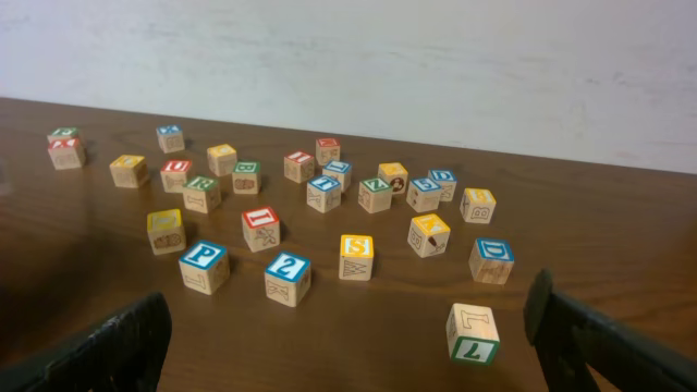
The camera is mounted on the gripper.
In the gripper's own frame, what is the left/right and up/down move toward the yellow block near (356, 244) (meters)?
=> The sideways and vertical offset from the gripper's axis to the yellow block near (356, 244) is 0.009 meters to the right and 0.107 meters down.
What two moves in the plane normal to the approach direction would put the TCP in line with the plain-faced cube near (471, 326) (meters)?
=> Go 0.092 meters to the right and 0.125 meters down.
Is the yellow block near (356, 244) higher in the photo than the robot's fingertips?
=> Yes.
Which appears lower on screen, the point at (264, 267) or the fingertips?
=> In the image, the fingertips appear lower than the point at (264, 267).
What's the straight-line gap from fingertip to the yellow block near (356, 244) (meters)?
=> The yellow block near (356, 244) is 0.234 meters away.
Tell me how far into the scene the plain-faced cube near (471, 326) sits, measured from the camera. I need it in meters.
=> Roughly 0.259 meters from the viewpoint.
